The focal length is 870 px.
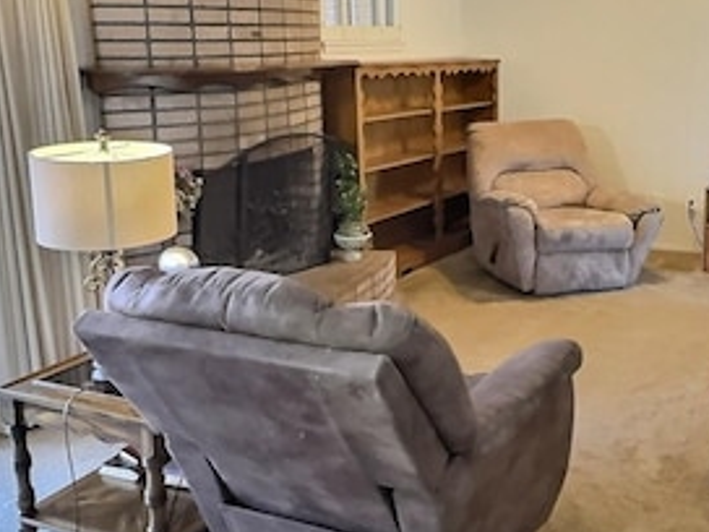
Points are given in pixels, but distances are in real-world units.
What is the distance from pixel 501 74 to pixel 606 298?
2.24m

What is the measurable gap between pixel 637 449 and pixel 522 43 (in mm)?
3900

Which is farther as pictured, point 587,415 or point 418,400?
point 587,415

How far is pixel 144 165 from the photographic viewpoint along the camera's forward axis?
2613 millimetres

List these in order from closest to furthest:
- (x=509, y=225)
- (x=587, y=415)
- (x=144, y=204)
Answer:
(x=144, y=204), (x=587, y=415), (x=509, y=225)

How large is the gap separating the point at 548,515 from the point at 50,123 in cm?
235

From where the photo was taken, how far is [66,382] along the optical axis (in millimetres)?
2809

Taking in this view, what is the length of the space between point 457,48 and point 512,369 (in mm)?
4529

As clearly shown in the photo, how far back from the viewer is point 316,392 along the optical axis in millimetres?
1808

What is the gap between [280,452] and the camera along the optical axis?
2048 millimetres

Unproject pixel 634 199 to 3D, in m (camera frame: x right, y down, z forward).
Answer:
(1.77, -0.42, 5.28)

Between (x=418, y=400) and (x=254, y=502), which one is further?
(x=254, y=502)

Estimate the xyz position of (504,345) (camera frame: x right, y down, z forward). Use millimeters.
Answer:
(752, 391, 4257)

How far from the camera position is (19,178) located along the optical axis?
3428 mm

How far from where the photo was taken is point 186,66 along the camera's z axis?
3.88 metres

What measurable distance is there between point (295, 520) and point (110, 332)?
2.19 ft

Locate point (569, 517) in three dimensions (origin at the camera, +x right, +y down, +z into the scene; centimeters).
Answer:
(68, 79, 269)

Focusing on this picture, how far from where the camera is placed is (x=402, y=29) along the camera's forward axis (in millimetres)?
5773

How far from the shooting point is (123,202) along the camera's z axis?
8.51 feet

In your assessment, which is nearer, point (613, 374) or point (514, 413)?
point (514, 413)

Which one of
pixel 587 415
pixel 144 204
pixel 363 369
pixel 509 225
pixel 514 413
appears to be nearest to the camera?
pixel 363 369

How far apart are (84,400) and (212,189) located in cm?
145

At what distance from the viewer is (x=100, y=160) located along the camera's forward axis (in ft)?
8.49
